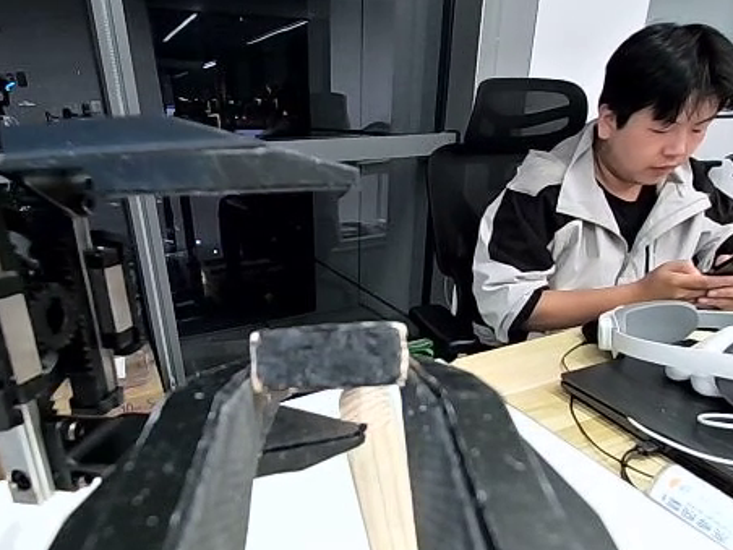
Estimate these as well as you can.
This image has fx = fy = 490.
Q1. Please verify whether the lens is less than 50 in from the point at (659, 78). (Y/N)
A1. Y

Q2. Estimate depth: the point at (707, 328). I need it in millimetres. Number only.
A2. 687

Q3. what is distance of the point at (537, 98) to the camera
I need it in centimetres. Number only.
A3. 131.7

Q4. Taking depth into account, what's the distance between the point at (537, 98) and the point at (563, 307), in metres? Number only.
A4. 0.610

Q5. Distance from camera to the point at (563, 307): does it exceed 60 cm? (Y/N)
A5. Y

